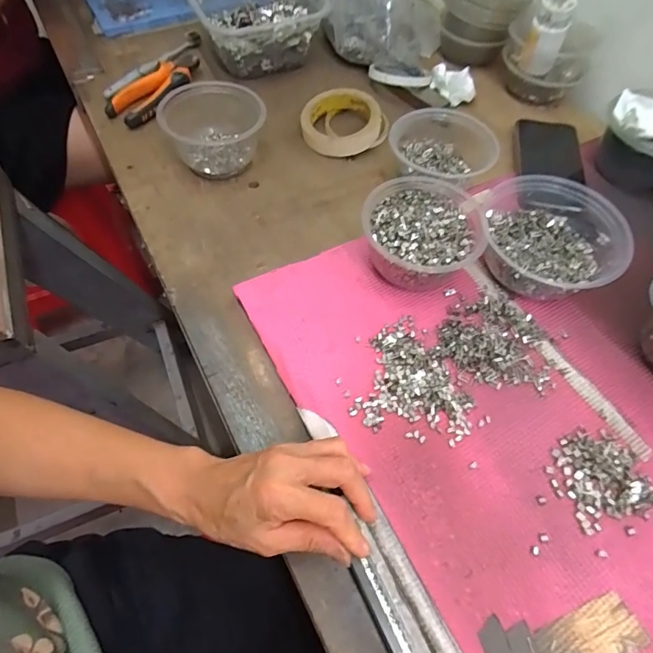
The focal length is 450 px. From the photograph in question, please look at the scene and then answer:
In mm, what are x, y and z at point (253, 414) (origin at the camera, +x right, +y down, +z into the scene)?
(-63, 76, 391)

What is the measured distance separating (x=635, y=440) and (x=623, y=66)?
48.3 centimetres

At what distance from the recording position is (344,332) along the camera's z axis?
419 millimetres

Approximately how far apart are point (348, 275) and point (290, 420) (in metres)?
0.158

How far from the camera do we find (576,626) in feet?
1.020

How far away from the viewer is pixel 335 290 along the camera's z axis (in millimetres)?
445

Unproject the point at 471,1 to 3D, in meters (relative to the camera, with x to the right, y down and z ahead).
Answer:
(0.193, -0.433, 0.600)

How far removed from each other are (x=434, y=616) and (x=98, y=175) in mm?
866

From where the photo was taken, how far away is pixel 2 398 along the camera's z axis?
1.141ft

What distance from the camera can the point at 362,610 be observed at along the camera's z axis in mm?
321

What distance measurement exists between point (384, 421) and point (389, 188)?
225 millimetres

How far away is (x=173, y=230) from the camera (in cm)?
48.5

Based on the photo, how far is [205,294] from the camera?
1.472ft

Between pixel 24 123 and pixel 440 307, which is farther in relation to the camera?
pixel 24 123

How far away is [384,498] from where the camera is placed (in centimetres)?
34.9

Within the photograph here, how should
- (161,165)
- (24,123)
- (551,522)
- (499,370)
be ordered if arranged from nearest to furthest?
(551,522) < (499,370) < (161,165) < (24,123)

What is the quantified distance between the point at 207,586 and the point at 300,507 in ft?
1.061

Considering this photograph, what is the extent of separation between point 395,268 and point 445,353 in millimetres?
90

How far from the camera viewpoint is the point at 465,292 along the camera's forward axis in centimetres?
44.9

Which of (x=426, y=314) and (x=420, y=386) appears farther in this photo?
(x=426, y=314)

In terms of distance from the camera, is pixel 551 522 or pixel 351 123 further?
pixel 351 123

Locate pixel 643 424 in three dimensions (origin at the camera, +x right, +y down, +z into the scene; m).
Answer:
(0.274, 0.085, 0.389)

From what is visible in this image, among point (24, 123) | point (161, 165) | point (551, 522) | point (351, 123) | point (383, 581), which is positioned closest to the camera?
point (383, 581)
